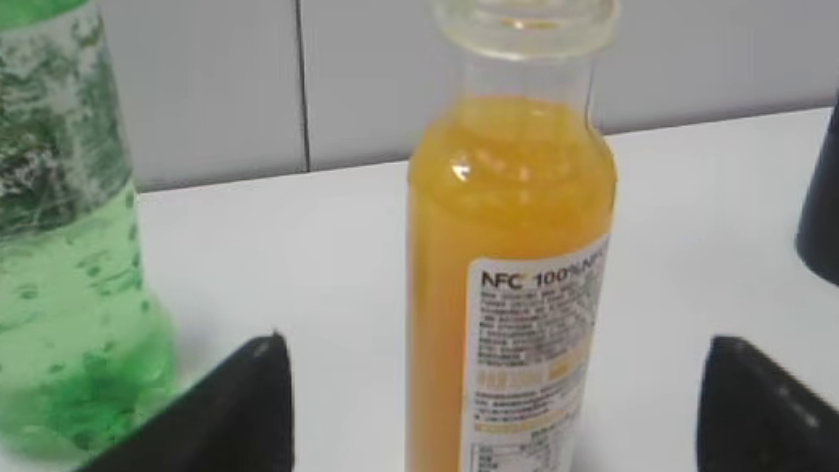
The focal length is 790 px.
Input: How big is the gap between the gripper tips and the bottle at 512,179? Round it.
Output: 6 centimetres
